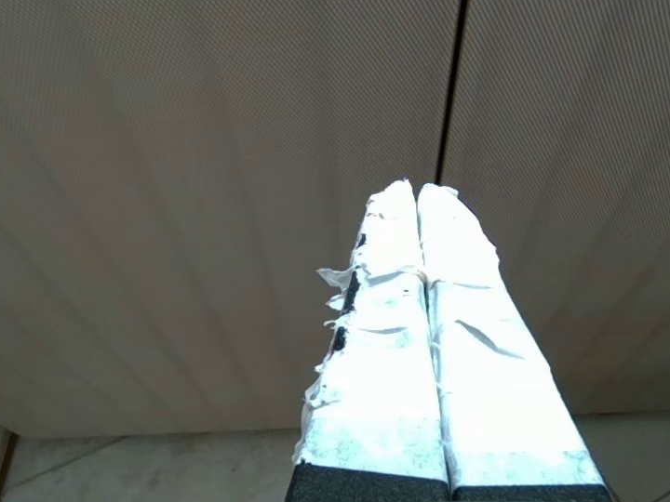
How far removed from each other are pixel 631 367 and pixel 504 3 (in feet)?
1.414

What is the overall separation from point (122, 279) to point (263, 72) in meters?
0.192

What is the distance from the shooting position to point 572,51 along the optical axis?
228 millimetres

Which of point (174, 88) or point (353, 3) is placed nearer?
point (353, 3)

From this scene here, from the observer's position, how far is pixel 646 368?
540 millimetres

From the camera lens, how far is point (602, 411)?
0.658 m

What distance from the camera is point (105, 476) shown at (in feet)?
2.265

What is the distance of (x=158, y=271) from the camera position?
0.369m

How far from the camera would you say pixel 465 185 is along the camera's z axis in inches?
12.07

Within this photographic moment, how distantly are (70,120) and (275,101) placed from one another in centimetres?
8.8

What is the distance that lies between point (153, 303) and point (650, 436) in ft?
1.933

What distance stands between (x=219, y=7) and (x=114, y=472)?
2.024 ft

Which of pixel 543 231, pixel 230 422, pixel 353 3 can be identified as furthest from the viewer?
pixel 230 422

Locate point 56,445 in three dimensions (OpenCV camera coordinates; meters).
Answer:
(-0.315, 0.222, 0.711)

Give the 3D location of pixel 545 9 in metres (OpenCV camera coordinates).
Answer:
(0.076, -0.086, 0.211)

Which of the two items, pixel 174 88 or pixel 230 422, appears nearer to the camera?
pixel 174 88

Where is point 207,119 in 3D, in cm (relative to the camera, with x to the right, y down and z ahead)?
(-5.3, -5.6, 25.8)

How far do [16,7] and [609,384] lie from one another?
1.846 feet

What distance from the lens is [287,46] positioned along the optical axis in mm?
226

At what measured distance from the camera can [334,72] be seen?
236 mm

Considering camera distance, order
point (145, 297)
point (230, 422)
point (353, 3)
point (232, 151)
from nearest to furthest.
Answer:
point (353, 3) → point (232, 151) → point (145, 297) → point (230, 422)

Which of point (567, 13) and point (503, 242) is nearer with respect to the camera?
point (567, 13)

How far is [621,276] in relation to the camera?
385mm
